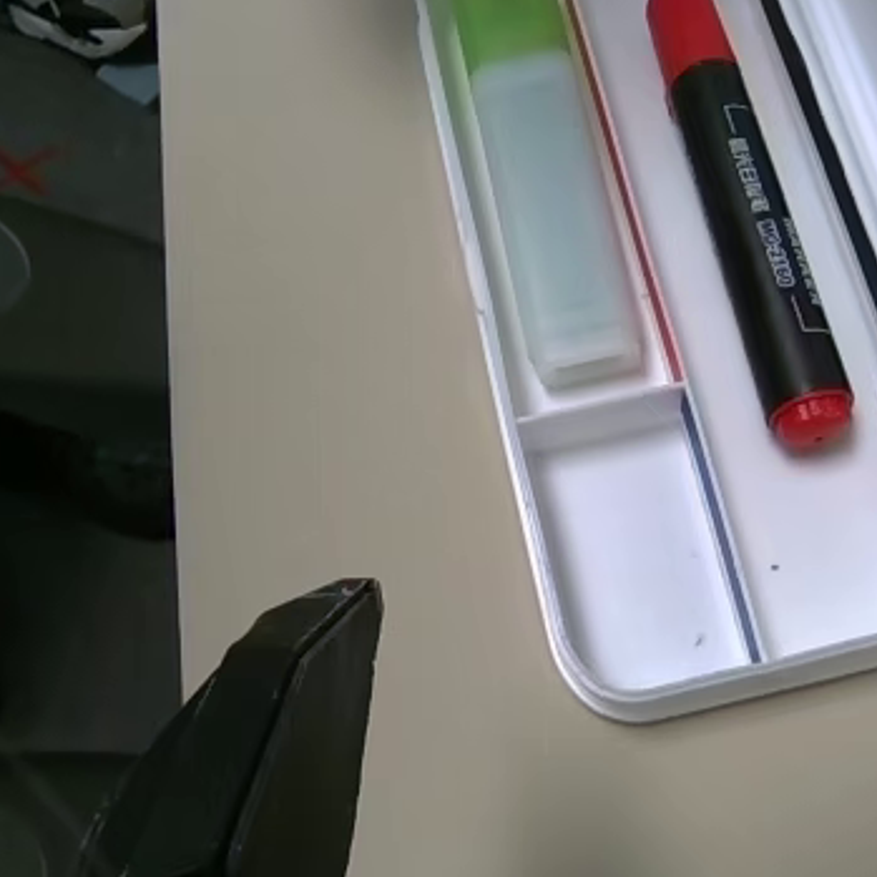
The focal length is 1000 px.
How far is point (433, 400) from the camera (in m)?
0.220
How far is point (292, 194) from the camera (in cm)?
23.9
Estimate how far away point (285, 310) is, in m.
0.229
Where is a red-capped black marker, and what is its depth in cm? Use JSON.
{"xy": [795, 363], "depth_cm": 20.3}
